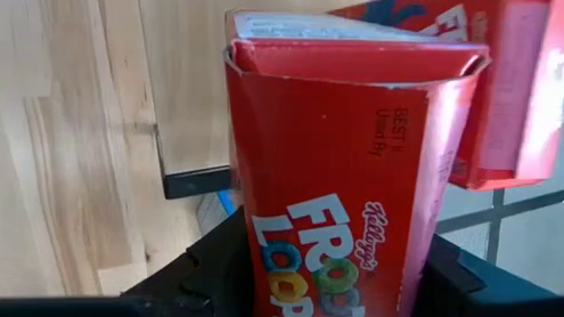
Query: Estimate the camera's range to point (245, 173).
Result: 0.065 m.
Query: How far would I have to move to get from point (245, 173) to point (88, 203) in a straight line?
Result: 0.327 m.
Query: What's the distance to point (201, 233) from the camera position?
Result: 0.387 m.
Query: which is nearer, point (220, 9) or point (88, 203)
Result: Point (220, 9).
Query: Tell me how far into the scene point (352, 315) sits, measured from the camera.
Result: 0.073 m.
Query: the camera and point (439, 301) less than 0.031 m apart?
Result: No.
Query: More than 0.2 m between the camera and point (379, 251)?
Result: No.
